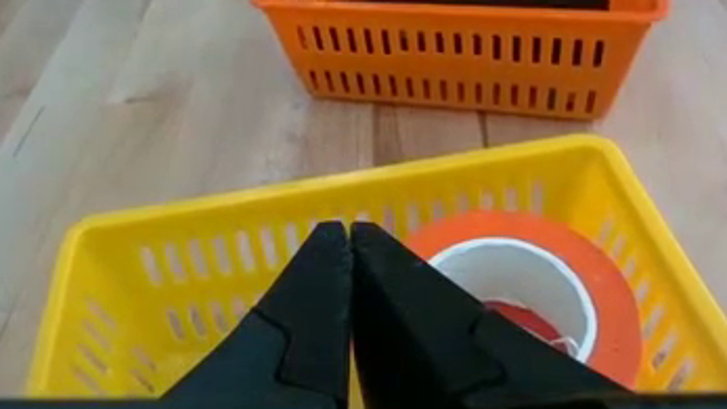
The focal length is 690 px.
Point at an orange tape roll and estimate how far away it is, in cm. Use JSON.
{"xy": [512, 254], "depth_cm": 16.3}
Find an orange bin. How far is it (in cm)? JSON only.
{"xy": [524, 61], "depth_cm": 25.0}
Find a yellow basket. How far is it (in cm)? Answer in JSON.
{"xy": [166, 269], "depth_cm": 19.6}
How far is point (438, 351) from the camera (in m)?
0.07
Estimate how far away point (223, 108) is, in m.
0.32
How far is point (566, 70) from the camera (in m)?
0.25
